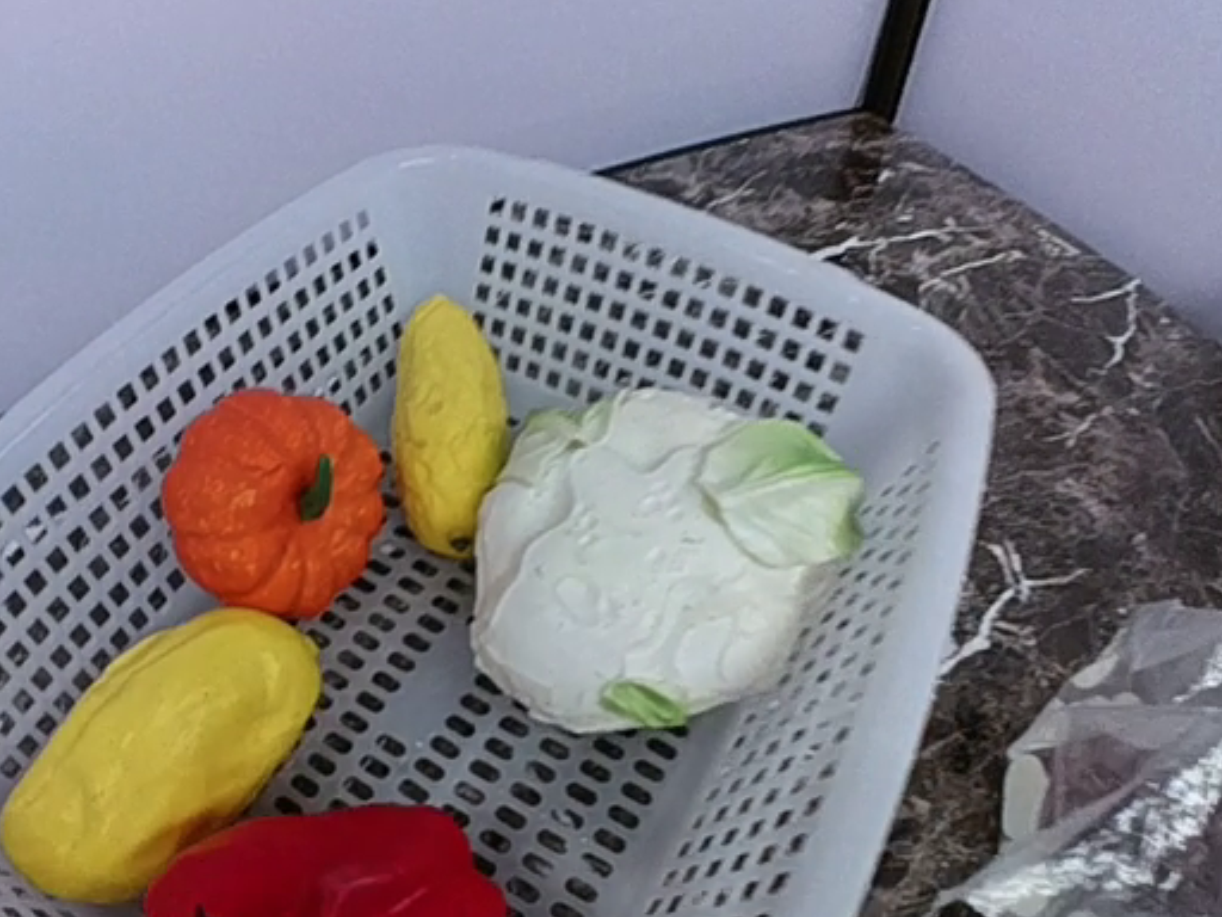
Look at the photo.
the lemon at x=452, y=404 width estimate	4.2 cm
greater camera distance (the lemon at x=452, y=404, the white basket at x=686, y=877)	the lemon
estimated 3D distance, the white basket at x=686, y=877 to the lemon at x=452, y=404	18.2 cm
